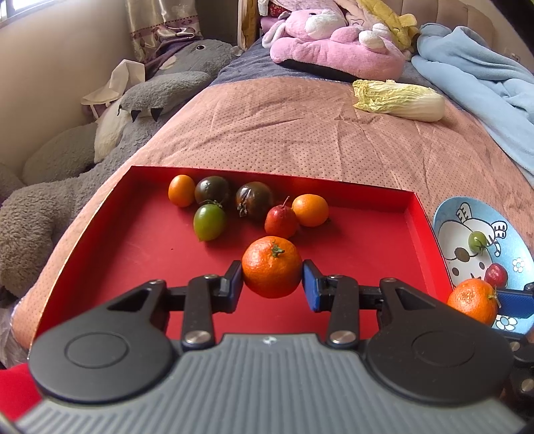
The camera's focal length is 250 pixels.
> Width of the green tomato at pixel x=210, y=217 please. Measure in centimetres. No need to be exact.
Around 3 centimetres across.
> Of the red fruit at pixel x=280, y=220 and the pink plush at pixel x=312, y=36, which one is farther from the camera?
The pink plush.
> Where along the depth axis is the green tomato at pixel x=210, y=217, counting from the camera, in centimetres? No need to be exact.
22 centimetres from the camera.
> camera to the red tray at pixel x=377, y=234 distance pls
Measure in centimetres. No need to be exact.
Depth: 24 centimetres.
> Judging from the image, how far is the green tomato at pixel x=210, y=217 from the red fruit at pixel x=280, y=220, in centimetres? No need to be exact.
Just about 6 centimetres.
